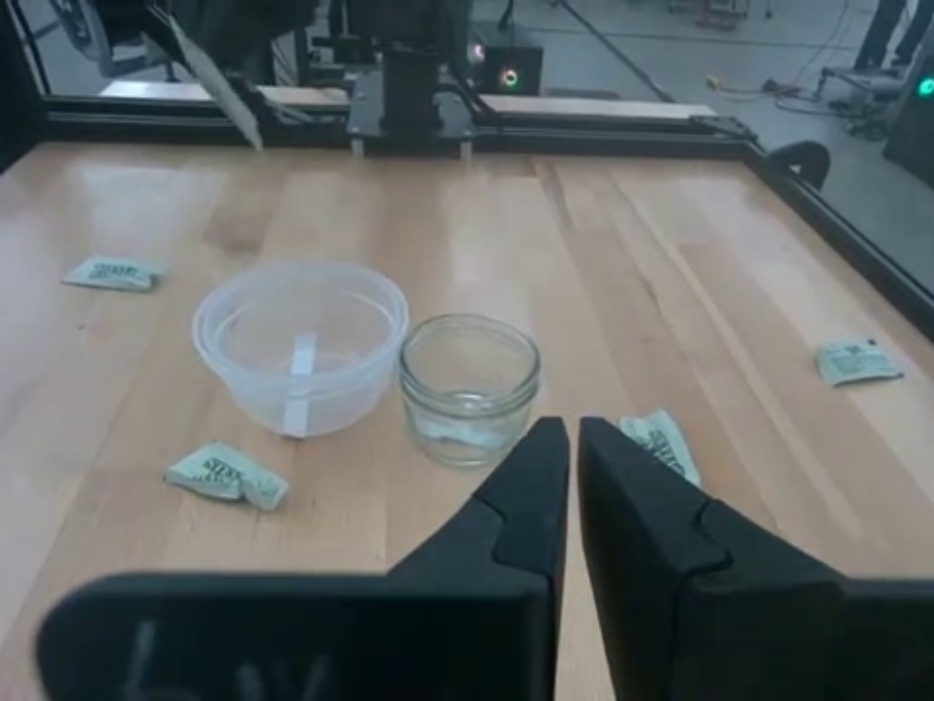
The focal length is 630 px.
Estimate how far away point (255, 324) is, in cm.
35.0
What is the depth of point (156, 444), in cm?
31.4
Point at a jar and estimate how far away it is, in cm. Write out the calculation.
Location: (469, 363)
Endpoints: (469, 314), (469, 464)
Apparent span = 464 − 314 = 150 px
Actual span ≈ 7.9 cm
Distance from the camera = focal length × actual span / apparent span = 630 × 7.9 / 150 = 33.2 cm
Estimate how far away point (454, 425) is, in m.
0.308
